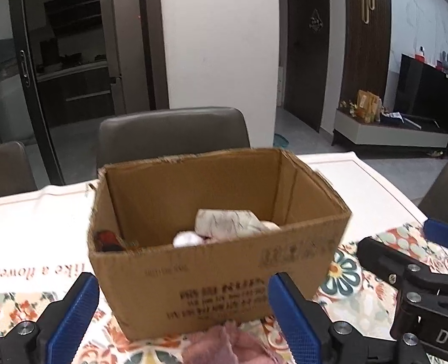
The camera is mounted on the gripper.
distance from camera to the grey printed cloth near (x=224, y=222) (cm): 28
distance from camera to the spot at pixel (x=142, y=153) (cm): 58
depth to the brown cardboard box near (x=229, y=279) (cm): 21
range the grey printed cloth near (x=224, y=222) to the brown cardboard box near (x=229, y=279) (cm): 8
